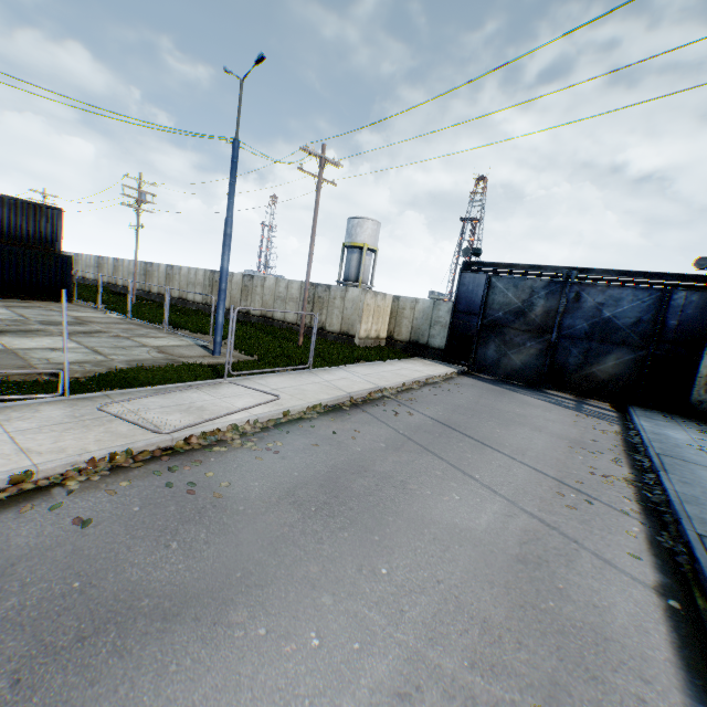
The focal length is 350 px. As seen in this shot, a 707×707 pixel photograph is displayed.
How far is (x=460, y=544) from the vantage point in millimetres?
4840

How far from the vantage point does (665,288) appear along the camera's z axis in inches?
620

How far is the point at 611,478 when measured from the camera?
7902 millimetres

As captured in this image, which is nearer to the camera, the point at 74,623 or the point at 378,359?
the point at 74,623

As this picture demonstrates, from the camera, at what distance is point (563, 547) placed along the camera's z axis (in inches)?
201

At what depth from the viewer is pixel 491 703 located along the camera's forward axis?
288 centimetres

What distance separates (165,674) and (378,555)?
2418 millimetres

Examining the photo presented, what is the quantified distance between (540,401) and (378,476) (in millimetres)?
11601

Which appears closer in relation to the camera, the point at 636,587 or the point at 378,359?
the point at 636,587

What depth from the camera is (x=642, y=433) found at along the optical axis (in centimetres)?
1152

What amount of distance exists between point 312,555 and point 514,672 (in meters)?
2.25

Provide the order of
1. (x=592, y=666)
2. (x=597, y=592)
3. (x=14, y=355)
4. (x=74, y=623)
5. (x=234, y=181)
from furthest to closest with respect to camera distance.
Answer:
(x=234, y=181) → (x=14, y=355) → (x=597, y=592) → (x=592, y=666) → (x=74, y=623)

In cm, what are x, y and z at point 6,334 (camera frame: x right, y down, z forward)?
(-1176, -65, 1196)

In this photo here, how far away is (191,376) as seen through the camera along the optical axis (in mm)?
10242

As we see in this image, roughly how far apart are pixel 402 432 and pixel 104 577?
6.50m

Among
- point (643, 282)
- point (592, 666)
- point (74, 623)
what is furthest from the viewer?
point (643, 282)

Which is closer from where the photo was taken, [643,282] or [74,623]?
[74,623]

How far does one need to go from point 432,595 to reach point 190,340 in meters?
14.9

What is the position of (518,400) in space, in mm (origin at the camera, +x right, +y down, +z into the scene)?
(6873, 1954, 14711)

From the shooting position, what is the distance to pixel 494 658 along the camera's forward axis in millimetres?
3264

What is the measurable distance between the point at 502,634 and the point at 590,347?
17.5 m

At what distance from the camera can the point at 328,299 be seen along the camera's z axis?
2219 centimetres

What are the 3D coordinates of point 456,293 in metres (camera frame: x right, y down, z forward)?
(6.11, -3.56, 20.92)
